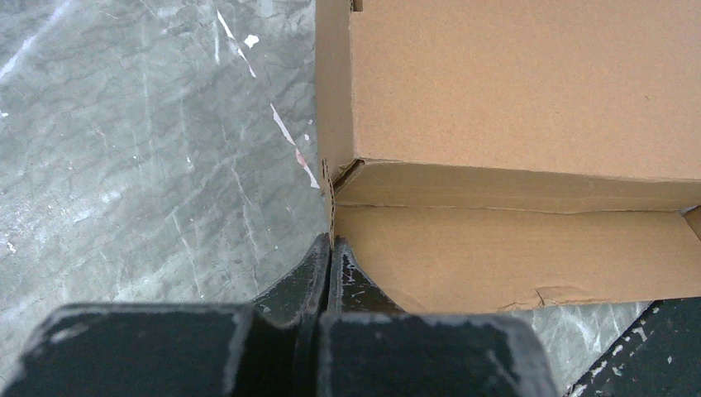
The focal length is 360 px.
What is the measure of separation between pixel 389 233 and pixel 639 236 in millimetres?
148

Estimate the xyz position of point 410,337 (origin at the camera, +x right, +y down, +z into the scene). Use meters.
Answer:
(0.006, 0.012, 0.032)

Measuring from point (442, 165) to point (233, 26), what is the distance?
136 mm

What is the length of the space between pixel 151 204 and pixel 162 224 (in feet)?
0.034

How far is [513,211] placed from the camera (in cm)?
18.8

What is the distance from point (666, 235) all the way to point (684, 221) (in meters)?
0.019

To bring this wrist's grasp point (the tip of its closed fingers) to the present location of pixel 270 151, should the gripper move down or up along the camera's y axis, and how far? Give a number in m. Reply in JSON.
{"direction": "up", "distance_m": 0.042}

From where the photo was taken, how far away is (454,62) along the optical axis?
14.7cm

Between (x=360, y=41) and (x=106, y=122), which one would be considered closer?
(x=360, y=41)

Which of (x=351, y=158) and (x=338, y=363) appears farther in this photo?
(x=351, y=158)

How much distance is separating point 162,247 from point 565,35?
0.685 feet

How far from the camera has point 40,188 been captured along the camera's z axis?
0.150m

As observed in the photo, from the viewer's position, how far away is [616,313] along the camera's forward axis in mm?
219

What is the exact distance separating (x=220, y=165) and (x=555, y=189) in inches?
6.34

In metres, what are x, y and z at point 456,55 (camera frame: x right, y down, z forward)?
(0.045, -0.061, 0.148)

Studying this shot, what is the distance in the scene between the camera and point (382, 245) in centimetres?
17.1

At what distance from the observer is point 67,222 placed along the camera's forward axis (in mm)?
150

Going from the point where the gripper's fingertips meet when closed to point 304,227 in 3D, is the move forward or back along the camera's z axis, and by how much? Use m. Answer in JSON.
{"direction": "forward", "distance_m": 0.028}

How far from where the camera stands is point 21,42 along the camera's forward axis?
160 millimetres

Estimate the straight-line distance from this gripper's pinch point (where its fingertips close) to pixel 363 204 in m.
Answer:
0.032

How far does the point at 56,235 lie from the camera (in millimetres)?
148

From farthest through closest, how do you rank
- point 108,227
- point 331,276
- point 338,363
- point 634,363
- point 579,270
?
point 634,363 > point 579,270 > point 108,227 > point 331,276 > point 338,363

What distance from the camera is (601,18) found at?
0.172 meters

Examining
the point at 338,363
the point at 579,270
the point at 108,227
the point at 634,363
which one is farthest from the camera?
the point at 634,363

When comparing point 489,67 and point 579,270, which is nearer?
point 489,67

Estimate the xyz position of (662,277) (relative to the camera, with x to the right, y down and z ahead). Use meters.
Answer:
(0.172, 0.042, 0.193)

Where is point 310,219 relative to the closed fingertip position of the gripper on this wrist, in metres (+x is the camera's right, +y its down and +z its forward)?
(-0.014, -0.008, 0.030)
